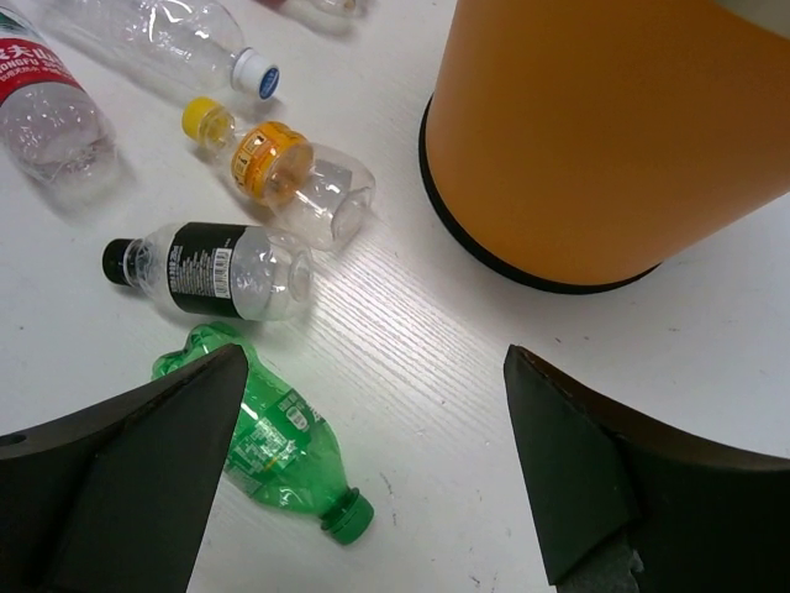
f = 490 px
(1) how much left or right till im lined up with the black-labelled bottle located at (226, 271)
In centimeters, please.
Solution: About 9.4 centimeters left, I think.
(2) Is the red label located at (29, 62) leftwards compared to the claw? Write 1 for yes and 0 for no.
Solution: 1
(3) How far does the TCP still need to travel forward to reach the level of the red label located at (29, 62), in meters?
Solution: Approximately 0.232 meters.
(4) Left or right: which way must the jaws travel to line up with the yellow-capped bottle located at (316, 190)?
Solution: I'd say left.
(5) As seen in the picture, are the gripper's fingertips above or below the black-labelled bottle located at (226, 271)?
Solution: The gripper's fingertips appear below the black-labelled bottle located at (226, 271) in the picture.
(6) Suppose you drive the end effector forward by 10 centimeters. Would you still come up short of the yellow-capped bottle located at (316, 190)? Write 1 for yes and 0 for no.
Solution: 1
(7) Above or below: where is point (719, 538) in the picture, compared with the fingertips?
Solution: In the picture, point (719, 538) is below the fingertips.
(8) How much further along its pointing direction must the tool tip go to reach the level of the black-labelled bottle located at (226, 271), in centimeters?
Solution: About 11.3 centimeters.
